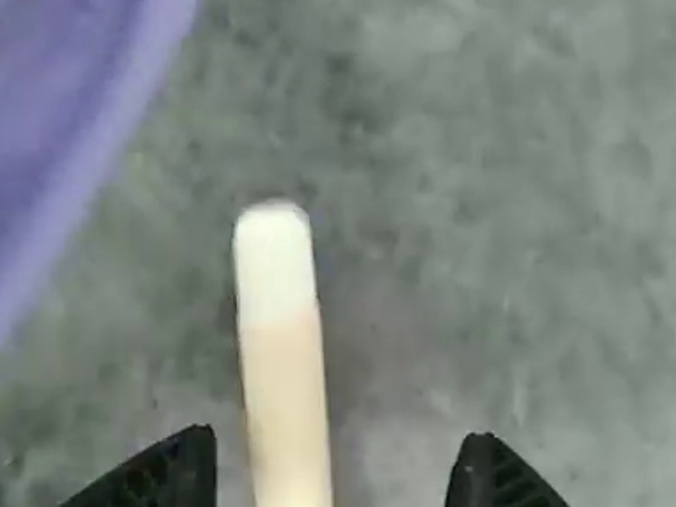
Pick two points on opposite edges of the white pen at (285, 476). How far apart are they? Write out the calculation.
Real size ≈ 1.2 cm
Opposite edges: (253, 479), (329, 474)
Apparent size = √((329 − 253)² + (479 − 474)²) = 76 px
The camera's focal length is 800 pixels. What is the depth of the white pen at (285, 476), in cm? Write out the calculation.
Distance = focal length × real size ÷ apparent size = 800 × 1.2 ÷ 76 = 12.6 cm
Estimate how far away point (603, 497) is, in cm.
13.8
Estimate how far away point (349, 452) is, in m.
0.14
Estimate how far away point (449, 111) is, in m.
0.12
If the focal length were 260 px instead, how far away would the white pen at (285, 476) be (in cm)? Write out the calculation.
Distance = focal length × real size ÷ apparent size = 260 × 1.2 ÷ 76 = 4.1 cm
